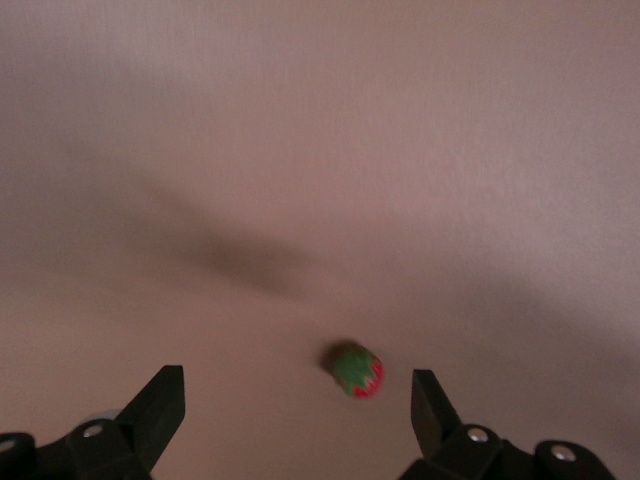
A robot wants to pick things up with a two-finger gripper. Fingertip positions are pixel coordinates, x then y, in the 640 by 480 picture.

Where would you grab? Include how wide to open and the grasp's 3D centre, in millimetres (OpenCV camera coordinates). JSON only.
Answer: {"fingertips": [[329, 401], [386, 336]], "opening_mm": 61, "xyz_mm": [23, 84, 259]}

